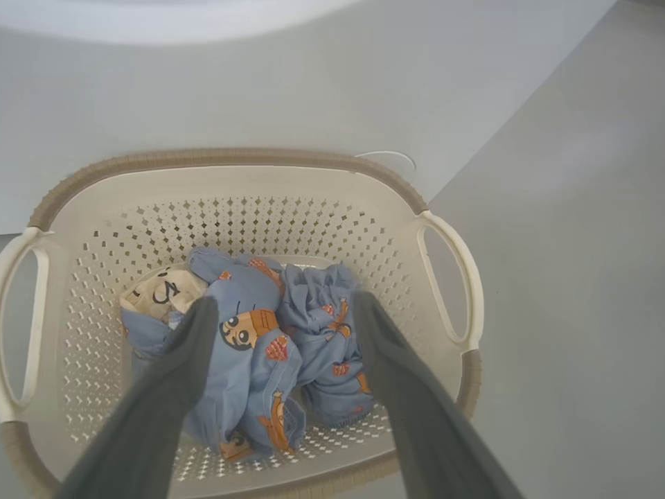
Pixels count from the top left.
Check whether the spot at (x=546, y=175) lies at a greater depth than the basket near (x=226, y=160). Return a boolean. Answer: True
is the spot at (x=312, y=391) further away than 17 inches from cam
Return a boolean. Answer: False
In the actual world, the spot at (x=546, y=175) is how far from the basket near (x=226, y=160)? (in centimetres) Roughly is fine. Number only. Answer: 55
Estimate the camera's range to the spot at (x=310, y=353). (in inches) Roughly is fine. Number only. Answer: 10
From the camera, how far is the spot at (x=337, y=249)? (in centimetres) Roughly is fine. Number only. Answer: 36
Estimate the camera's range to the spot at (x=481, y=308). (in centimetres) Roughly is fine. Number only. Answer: 24
